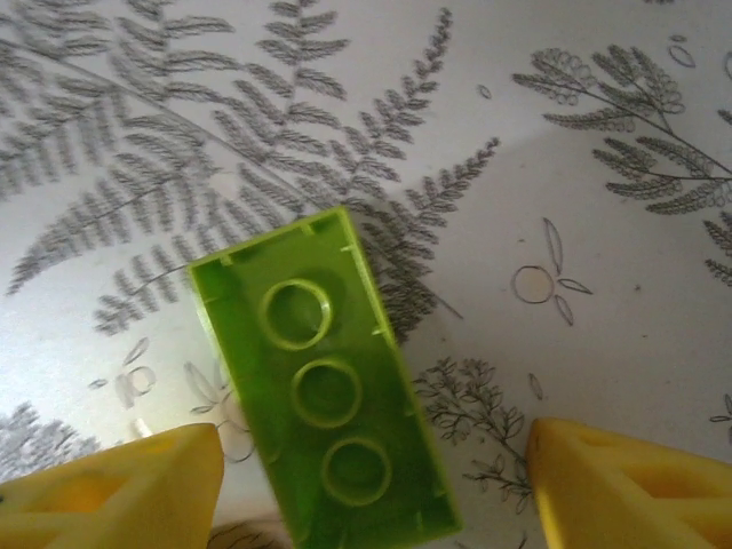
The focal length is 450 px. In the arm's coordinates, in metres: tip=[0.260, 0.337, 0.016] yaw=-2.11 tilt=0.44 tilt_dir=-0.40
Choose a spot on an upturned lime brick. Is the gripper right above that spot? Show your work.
Upturned lime brick: pixel (326, 395)
Spot straight below the gripper: (375, 444)
Offset right in the image: about -0.009 m
Offset up in the image: about 0.012 m
Image right, in the arm's axes = (cos(yaw), sin(yaw)) = (cos(-2.11), sin(-2.11)) = (-0.513, -0.858)
Image up, in the arm's axes = (-sin(yaw), cos(yaw)) = (0.858, -0.513)
Move = offset right * image right + offset up * image up = -0.009 * (-0.513, -0.858) + 0.012 * (0.858, -0.513) = (0.015, 0.002) m
Target = tip + move = (0.260, 0.337) + (0.015, 0.002) = (0.275, 0.339) m
Distance to move = sqrt(0.015^2 + 0.002^2) = 0.015 m
Lined up (within 0.02 m)? 0.015 < 0.02, so yes
